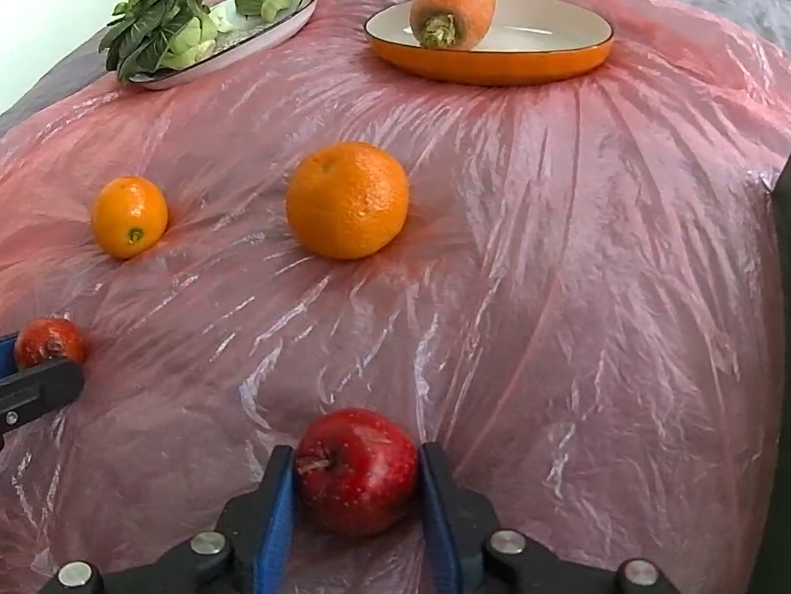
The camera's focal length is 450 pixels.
Measured from the camera, the shiny red apple at pixel (354, 459) is 4.0 in away.
The orange at pixel (346, 201) has a width of 1.7 in.
The width across the shiny red apple at pixel (354, 459) works out to 1.1 in.
